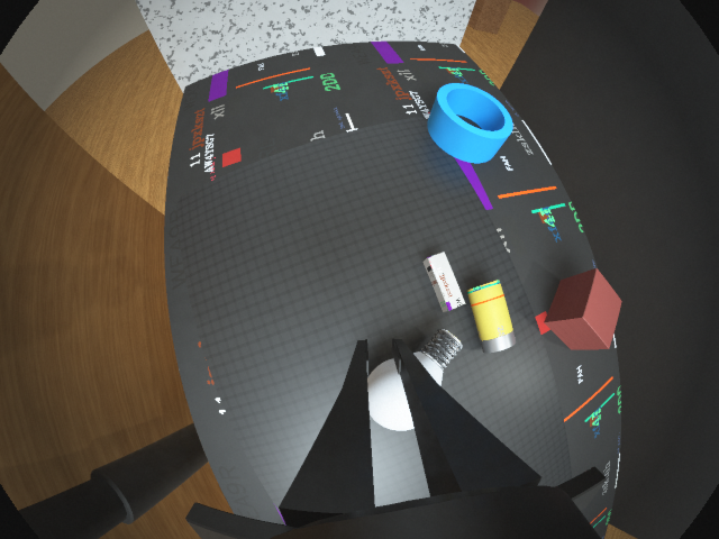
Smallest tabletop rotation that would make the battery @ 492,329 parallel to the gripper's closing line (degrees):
77
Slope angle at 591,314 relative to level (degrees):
1
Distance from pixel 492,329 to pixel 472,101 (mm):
282
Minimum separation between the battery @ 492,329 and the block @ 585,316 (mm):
61
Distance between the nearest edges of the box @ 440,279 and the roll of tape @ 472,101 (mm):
130
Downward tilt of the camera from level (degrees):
76
